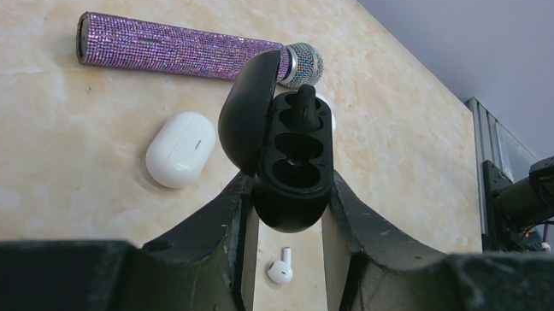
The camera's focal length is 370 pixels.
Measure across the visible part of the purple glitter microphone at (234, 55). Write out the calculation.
True size: about 22.7 cm
Endpoints: (77, 37), (322, 65)
Size in the image = sqrt((322 - 77)^2 + (65 - 37)^2) = 247 px
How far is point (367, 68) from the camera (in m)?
0.565
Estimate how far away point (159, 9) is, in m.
0.361
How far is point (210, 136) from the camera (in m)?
0.283
